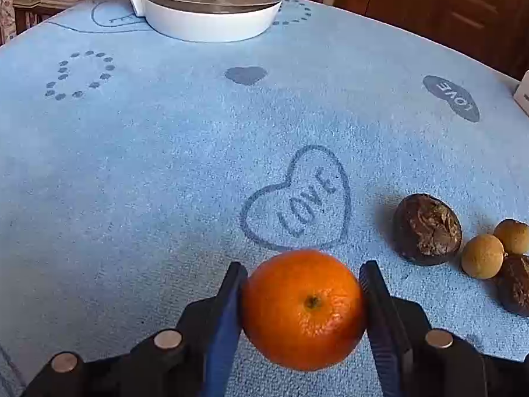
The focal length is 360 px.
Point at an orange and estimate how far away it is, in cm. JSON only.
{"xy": [303, 311], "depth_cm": 9.4}
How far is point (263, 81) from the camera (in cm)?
26.7
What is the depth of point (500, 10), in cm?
109.5
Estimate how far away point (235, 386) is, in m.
0.122
